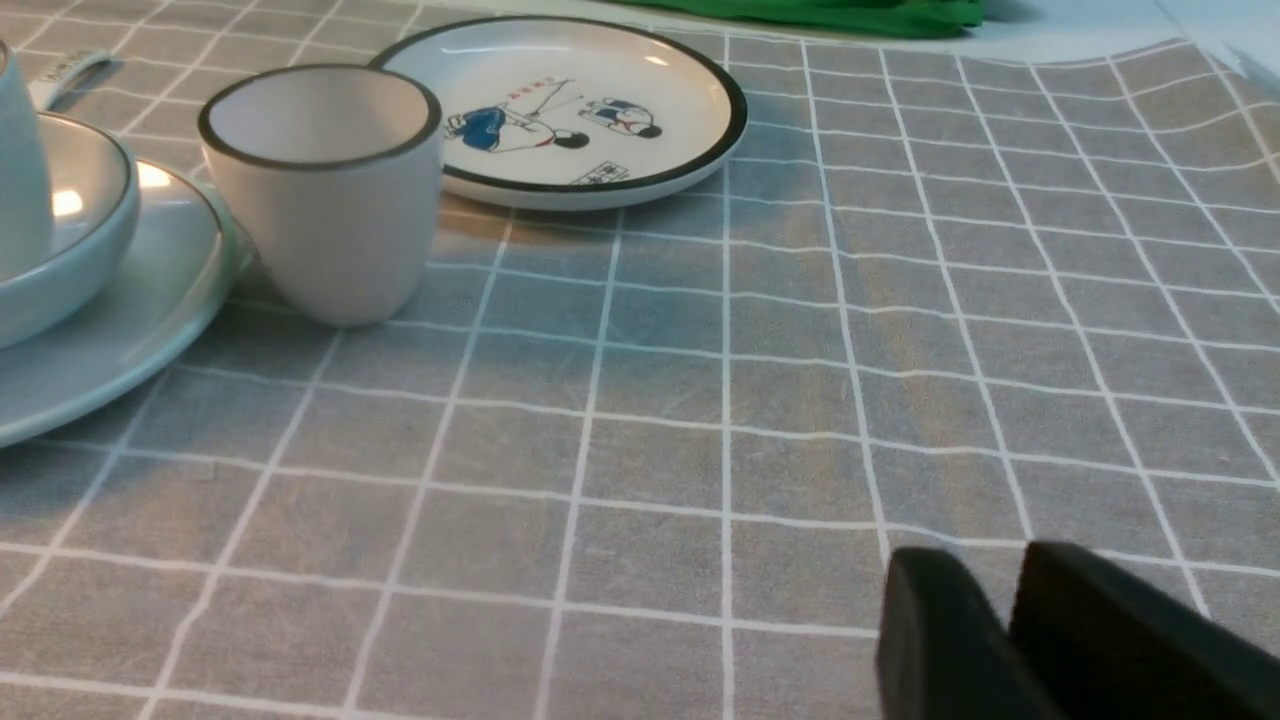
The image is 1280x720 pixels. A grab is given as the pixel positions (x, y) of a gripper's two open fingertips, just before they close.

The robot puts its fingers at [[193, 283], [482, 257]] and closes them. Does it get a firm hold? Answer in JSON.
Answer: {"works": false, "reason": "slips"}

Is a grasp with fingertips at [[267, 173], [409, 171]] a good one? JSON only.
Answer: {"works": false, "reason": "too_narrow"}

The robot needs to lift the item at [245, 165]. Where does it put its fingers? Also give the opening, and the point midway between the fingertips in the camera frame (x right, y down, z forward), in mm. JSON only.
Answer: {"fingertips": [[197, 202], [464, 177]], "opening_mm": 90, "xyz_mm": [-113, -66, 322]}

